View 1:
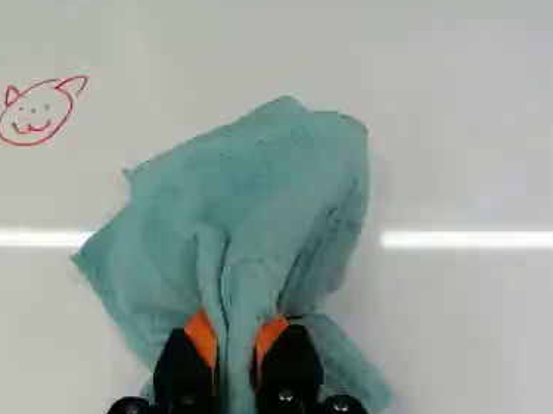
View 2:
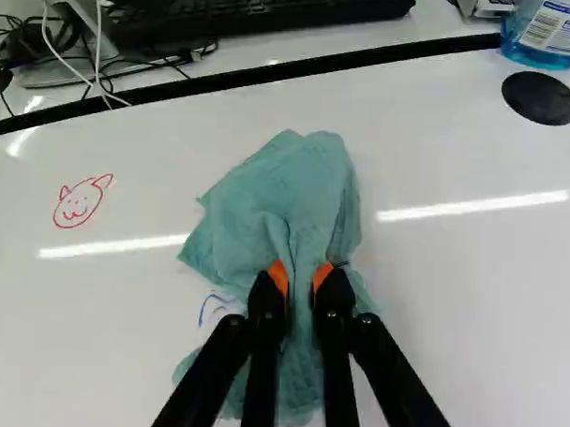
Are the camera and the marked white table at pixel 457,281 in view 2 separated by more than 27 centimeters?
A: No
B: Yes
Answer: A
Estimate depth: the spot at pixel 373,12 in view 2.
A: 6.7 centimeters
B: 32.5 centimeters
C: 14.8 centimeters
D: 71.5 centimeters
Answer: B
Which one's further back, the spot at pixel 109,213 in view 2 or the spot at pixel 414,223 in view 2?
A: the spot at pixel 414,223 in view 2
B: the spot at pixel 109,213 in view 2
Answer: B
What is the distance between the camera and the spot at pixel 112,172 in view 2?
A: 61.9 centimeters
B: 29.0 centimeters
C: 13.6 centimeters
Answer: B
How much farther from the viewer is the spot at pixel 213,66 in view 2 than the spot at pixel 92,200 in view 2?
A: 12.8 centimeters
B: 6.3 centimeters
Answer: B
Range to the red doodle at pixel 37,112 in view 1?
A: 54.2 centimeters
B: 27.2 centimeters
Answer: B
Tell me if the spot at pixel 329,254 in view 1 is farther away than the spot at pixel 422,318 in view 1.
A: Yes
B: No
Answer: B
